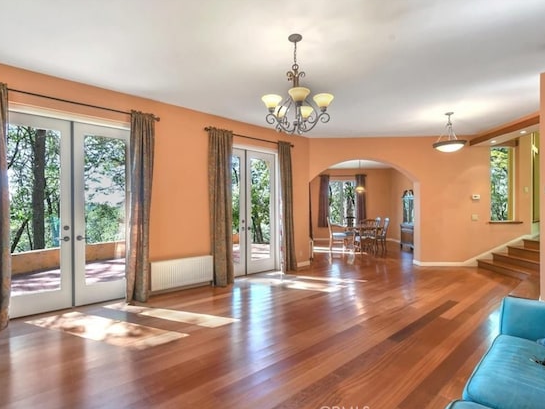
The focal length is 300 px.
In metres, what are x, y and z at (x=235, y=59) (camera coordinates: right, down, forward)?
(-0.42, -1.61, 3.34)

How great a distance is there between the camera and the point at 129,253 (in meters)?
4.30

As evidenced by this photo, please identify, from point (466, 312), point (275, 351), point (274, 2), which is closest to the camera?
point (274, 2)

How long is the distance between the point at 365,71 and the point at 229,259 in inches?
146

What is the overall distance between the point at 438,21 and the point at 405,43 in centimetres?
38

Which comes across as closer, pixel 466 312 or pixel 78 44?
pixel 78 44

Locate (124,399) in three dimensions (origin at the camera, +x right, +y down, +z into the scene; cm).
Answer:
(-107, 141, 213)

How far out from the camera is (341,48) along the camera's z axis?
3.14 meters

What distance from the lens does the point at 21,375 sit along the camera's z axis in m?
2.40

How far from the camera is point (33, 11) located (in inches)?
98.3

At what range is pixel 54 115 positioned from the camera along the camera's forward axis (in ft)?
12.5

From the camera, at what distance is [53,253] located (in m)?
3.85

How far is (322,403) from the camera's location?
7.01 ft

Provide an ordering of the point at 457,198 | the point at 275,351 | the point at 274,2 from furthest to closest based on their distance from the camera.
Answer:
the point at 457,198, the point at 275,351, the point at 274,2

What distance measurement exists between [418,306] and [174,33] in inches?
176

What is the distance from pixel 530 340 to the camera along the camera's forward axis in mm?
2214

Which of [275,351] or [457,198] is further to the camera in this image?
[457,198]

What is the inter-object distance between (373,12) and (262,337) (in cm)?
324

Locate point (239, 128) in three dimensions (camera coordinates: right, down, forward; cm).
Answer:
(-65, -148, 588)

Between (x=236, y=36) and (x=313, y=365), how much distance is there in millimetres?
3108

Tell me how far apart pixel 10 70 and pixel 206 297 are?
12.6ft

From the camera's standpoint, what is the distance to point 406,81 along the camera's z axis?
4.02 m

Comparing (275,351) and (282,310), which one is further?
(282,310)
